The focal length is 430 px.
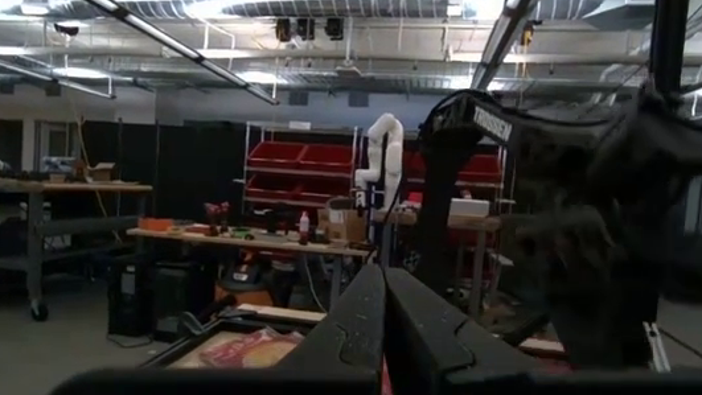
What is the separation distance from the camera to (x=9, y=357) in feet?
8.479

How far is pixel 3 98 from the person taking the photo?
4894 mm

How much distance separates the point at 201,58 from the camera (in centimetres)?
481.9

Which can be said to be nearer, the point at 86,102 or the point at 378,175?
the point at 378,175

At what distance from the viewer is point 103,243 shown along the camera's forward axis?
4.010m

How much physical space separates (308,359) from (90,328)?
377.2 centimetres

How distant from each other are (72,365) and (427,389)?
125.08 inches

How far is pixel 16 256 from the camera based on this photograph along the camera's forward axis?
11.227 ft

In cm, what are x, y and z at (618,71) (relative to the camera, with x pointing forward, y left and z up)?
(452.0, -280.5, 131.6)

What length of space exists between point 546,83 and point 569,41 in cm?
68.3

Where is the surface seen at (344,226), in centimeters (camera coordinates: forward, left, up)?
(327.8, 5.1, -22.5)

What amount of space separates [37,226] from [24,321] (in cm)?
73.6

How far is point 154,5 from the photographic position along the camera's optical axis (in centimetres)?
372.6

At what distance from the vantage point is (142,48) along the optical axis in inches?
190.54

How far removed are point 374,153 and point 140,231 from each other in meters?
1.897

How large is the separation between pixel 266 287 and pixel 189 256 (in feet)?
2.329

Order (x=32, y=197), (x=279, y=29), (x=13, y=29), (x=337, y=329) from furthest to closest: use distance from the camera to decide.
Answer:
(x=13, y=29) > (x=279, y=29) > (x=32, y=197) > (x=337, y=329)

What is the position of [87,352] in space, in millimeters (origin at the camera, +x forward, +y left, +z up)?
(2752, 1735, -1021)

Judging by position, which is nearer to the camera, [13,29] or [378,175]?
[378,175]

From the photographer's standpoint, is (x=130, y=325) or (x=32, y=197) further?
(x=32, y=197)

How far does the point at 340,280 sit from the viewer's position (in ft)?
11.029

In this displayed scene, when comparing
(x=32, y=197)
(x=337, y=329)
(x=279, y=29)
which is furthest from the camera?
(x=279, y=29)

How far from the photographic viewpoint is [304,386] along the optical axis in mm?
35
